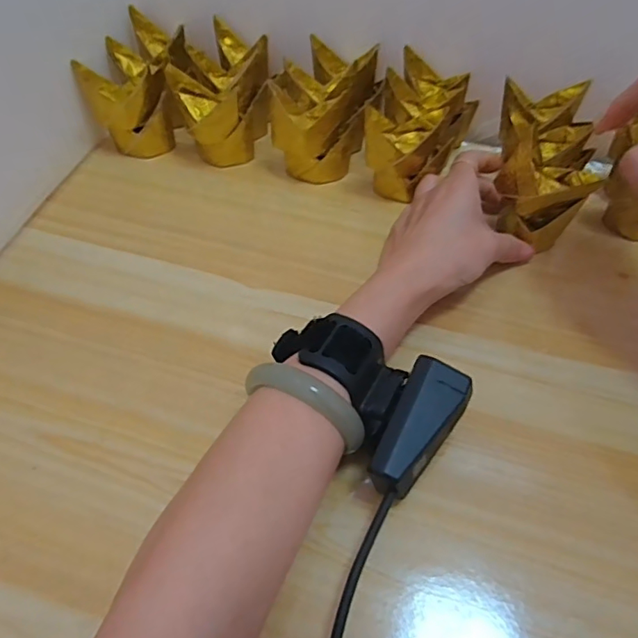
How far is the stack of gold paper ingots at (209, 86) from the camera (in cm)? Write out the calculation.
Edges: (216, 18), (216, 167)
Physical span ≈ 12.3 cm
Span in the image = 167 − 18 = 149 px
Focal length ≈ 520 px
Distance = focal length × physical span / span in the image = 520 × 12.3 / 149 = 42.9 cm
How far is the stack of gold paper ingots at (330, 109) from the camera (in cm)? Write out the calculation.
Edges: (317, 37), (317, 185)
Physical span ≈ 11.8 cm
Span in the image = 185 − 37 = 148 px
Distance = focal length × physical span / span in the image = 520 × 11.8 / 148 = 41.5 cm
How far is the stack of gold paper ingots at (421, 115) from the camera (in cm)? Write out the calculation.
Edges: (468, 73), (393, 202)
Physical span ≈ 11.5 cm
Span in the image = √((468 − 393)² + (202 − 73)²) = 149 px
Distance = focal length × physical span / span in the image = 520 × 11.5 / 149 = 40.1 cm
